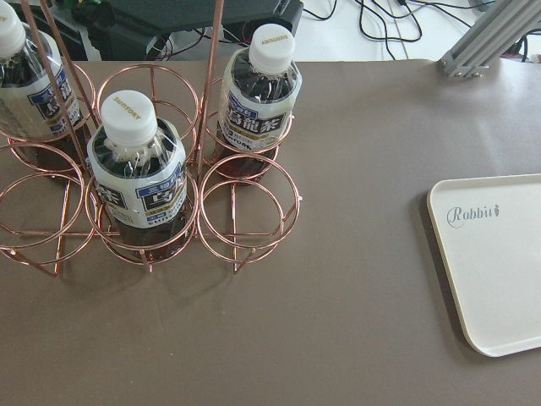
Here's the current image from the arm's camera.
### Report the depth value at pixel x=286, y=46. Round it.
approx. 27 cm

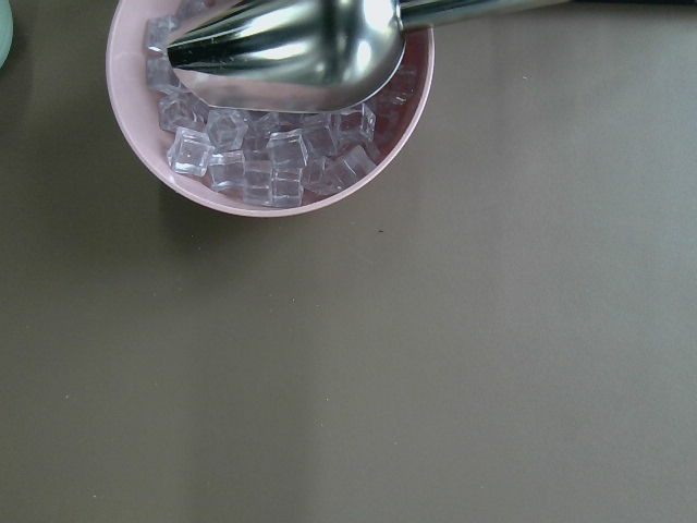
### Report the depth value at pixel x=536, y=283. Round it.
approx. 37 cm

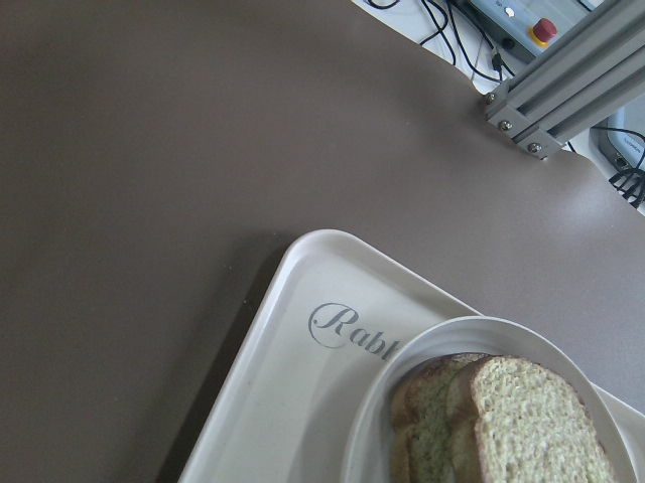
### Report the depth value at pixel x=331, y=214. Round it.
approx. 28 cm

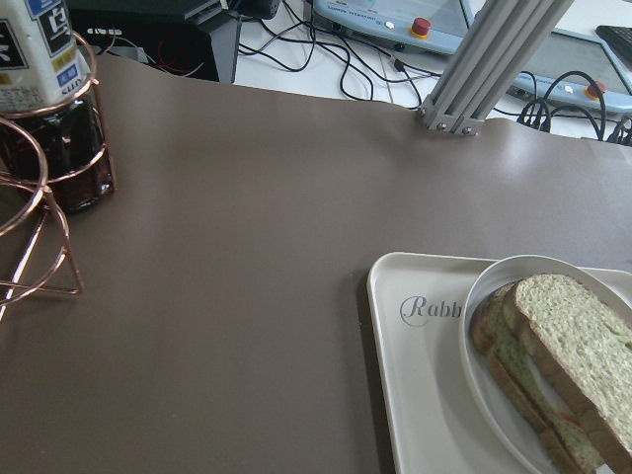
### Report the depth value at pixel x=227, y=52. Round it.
approx. 51 cm

